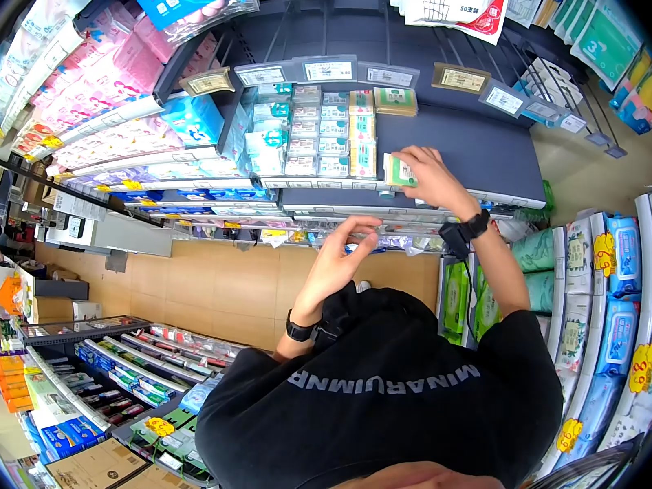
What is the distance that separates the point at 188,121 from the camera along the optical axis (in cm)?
37.3

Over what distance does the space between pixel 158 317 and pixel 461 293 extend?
2.216m

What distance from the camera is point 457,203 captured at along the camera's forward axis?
39.4cm

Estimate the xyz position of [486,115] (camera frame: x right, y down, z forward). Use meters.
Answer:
(0.519, -0.410, 0.609)

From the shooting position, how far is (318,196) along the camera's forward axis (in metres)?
0.873

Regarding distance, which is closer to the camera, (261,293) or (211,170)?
(211,170)

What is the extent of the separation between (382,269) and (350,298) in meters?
0.955

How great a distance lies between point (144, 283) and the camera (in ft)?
5.739

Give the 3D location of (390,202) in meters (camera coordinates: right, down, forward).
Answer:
(0.218, -0.143, 0.829)

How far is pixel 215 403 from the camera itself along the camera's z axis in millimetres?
252

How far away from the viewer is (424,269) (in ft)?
5.128

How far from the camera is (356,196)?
0.843m

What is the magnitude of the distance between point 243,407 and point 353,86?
0.766m

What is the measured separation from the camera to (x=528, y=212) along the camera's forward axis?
2.959ft

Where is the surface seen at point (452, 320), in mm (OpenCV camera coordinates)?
(733, 437, 1283)

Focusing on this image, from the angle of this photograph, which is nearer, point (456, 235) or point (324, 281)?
point (324, 281)

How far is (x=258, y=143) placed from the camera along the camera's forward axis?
1.947 ft

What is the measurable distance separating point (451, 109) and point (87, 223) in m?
1.874

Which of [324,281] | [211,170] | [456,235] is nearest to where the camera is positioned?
[324,281]

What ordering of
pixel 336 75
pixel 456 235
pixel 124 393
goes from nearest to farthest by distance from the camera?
1. pixel 336 75
2. pixel 456 235
3. pixel 124 393

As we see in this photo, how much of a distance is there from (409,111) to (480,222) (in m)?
0.411

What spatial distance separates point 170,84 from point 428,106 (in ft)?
2.156

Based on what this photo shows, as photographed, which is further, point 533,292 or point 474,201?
point 533,292
